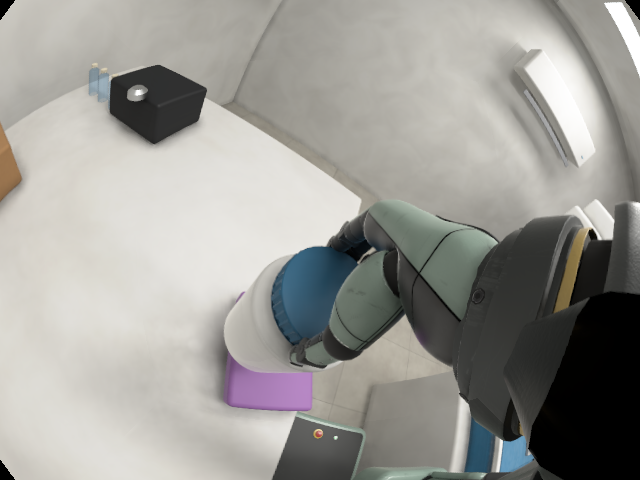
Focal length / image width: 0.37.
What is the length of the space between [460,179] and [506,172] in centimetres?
57.2

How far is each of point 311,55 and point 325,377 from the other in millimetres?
2647

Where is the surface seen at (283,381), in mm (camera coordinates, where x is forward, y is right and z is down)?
(361, -65, 252)

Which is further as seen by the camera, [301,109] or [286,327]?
[301,109]

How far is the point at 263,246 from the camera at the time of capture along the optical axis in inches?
22.41

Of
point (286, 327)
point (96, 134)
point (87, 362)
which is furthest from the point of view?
point (96, 134)

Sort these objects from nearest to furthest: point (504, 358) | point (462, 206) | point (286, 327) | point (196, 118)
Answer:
point (504, 358) → point (286, 327) → point (196, 118) → point (462, 206)

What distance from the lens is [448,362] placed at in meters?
0.06

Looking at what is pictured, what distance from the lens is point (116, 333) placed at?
28.6 centimetres

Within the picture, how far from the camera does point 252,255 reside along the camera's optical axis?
0.54m

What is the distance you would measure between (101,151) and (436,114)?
2424 millimetres

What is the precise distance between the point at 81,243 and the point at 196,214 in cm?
29.5

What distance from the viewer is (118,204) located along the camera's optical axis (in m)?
0.40

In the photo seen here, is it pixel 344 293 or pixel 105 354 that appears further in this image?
pixel 105 354

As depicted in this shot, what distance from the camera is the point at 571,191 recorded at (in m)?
1.62

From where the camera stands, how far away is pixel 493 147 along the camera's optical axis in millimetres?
1801

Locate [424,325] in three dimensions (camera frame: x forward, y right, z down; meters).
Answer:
(0.063, 0.032, 0.026)

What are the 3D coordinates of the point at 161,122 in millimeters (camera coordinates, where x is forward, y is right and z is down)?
(492, -445, -330)

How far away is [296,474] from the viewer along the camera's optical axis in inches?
24.66

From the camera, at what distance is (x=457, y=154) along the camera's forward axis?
200.9 cm

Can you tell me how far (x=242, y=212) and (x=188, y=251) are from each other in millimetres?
185

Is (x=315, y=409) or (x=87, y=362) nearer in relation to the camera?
(x=87, y=362)

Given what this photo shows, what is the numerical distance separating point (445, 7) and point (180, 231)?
250.5cm
